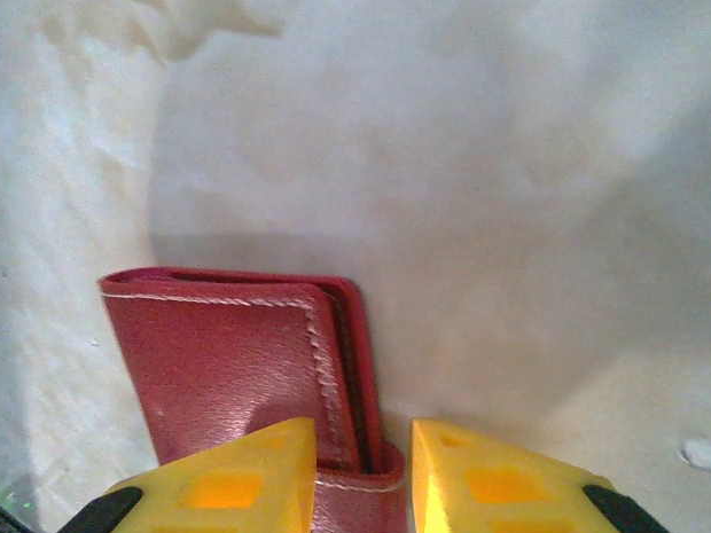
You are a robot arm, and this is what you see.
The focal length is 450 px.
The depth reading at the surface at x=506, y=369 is 3.4 inches.
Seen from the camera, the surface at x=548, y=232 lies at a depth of 2.9 inches.
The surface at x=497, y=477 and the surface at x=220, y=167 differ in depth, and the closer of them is the surface at x=497, y=477.
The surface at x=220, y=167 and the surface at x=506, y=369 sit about 3.0 inches from each other.
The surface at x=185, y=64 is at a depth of 3.9 inches.
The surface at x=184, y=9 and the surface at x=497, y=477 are 4.3 inches apart.
